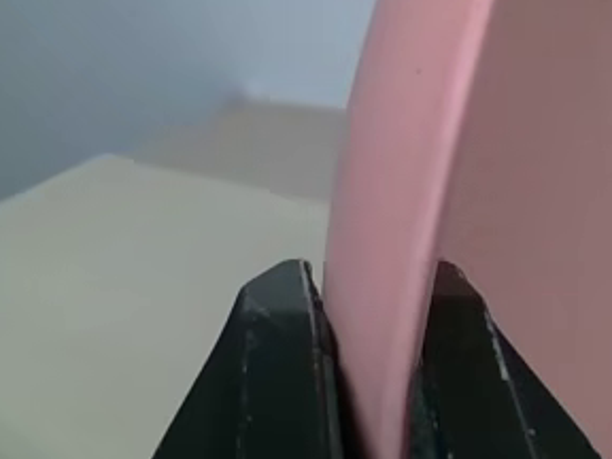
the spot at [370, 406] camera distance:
67 mm
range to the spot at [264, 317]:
72 mm
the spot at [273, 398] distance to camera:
64 mm
